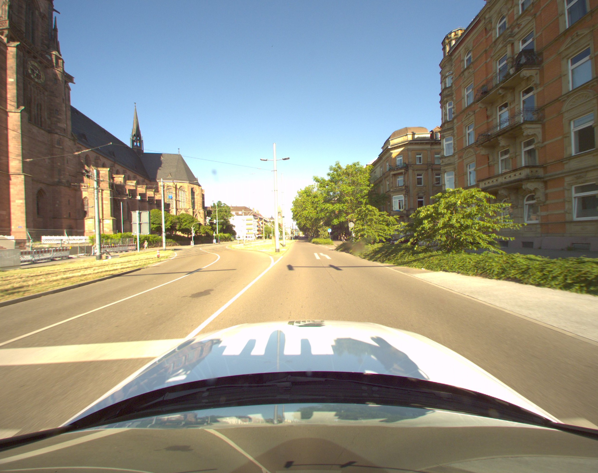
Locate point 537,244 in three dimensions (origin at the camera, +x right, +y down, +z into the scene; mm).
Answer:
(15489, 607, 14805)

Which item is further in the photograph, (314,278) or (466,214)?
(466,214)

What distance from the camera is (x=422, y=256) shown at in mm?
10340

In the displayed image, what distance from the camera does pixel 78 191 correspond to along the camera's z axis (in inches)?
1670

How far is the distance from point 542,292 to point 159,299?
968 cm

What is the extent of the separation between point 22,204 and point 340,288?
4961 centimetres

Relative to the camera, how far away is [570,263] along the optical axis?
18.7 feet

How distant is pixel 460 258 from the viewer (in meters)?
8.57

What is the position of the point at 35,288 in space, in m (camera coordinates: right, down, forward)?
(-10.46, 2.06, 8.75)

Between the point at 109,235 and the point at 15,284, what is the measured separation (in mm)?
32243

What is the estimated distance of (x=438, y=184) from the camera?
1432 inches

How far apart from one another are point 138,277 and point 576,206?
23.9 metres

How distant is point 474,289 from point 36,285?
53.3 ft

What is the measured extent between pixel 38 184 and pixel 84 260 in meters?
29.5

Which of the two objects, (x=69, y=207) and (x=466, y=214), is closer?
(x=466, y=214)

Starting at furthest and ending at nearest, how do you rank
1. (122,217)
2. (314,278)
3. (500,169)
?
1. (122,217)
2. (500,169)
3. (314,278)

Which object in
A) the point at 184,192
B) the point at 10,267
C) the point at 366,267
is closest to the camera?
the point at 366,267

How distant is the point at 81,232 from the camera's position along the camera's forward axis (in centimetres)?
4251

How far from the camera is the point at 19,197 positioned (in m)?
32.5

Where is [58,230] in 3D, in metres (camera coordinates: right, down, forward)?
(-42.81, -0.88, 39.07)

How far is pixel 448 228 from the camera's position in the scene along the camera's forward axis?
958cm

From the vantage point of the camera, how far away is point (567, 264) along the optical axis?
18.8ft

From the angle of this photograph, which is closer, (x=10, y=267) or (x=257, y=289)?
(x=257, y=289)
